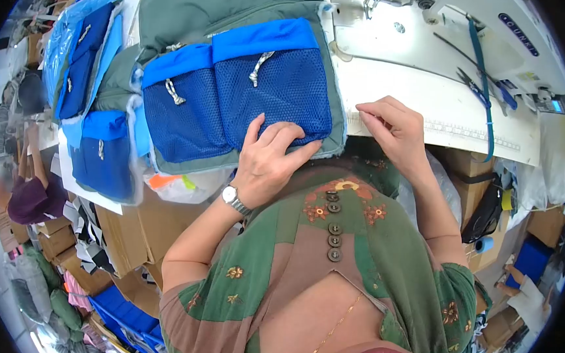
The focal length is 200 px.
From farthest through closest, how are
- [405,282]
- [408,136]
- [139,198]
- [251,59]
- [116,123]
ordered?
[139,198]
[116,123]
[251,59]
[408,136]
[405,282]

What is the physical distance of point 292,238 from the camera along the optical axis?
0.19 meters

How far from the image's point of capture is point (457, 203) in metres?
0.48

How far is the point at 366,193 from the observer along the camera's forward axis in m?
0.23

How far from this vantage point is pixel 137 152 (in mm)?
315

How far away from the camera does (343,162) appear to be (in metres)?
0.42

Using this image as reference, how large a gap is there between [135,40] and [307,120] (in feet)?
1.30

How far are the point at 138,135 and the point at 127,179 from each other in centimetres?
9.9

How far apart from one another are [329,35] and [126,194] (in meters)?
0.49

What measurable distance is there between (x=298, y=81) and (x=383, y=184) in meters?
0.31

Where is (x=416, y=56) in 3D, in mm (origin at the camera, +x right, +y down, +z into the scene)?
(221, -193, 229)

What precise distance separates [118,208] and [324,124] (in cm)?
48.0

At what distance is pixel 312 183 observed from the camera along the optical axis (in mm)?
347

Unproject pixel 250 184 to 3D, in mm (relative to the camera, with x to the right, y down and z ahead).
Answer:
(-42, 11, 264)

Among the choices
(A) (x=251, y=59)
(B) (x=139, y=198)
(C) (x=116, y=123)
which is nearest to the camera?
(A) (x=251, y=59)

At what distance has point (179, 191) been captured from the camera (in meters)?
0.63

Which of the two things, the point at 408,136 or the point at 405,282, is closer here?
the point at 405,282

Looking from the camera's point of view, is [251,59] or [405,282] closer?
[405,282]

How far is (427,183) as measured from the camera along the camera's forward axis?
22.5cm

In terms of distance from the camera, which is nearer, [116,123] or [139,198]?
[116,123]

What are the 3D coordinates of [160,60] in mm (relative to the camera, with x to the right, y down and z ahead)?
(-196, -189, 242)

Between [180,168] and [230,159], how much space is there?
0.10m

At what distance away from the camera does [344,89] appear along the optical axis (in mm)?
263
